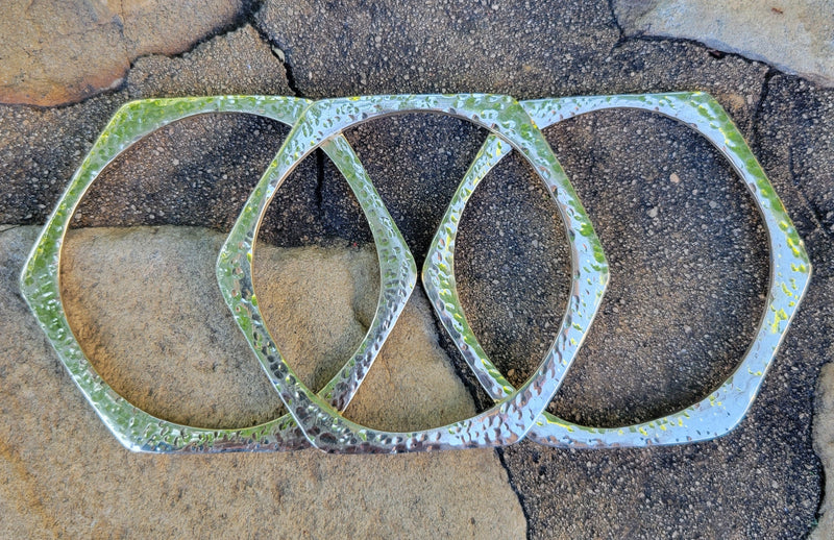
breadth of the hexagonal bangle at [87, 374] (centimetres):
7.7
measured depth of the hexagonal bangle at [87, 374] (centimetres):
12.6
